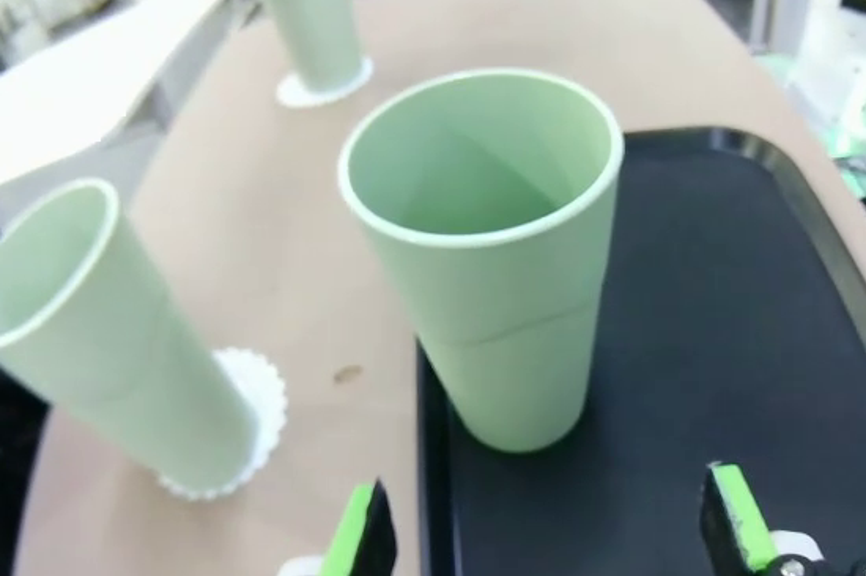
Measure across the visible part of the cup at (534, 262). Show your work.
Physical size ≈ 12.7 cm
Edges: (437, 80), (590, 367)
Size in pixels = √((590 − 437)² + (367 − 80)²) = 325 px
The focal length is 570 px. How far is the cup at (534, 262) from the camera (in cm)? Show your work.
Depth = focal length × physical size / size in pixels = 570 × 12.7 / 325 = 22.3 cm
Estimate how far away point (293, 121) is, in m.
0.487
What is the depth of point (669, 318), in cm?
31.2
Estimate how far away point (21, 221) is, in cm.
18.8
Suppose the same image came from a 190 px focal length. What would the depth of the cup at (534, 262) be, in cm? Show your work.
Depth = focal length × physical size / size in pixels = 190 × 12.7 / 325 = 7.4 cm
